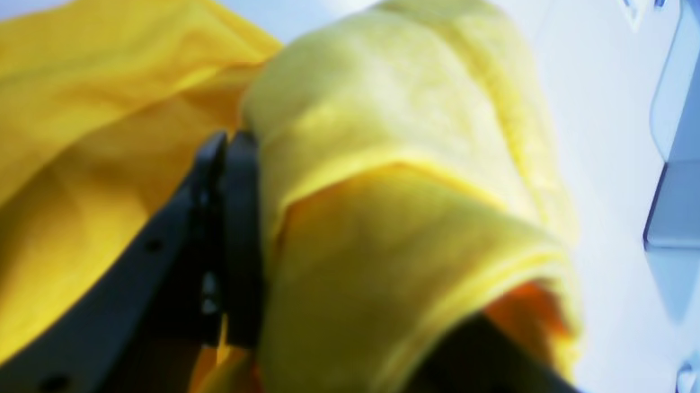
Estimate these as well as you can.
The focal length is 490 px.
Find the depth of point (87, 196).
0.155 meters
How far does point (119, 124) lie from the point of view of this shot?
0.164 meters
Could you work out the distance between point (161, 129) and point (122, 43)?
0.032 meters
Point (14, 41) or point (161, 129), farther from camera?
point (161, 129)
At what distance from the camera does point (62, 170) appear?
0.151 meters
please estimate depth for point (122, 43)
0.164 meters
How far into the scene is point (112, 13), counting from the camera?
0.163 meters
distance from point (112, 13) to point (87, 196)?
0.064 meters
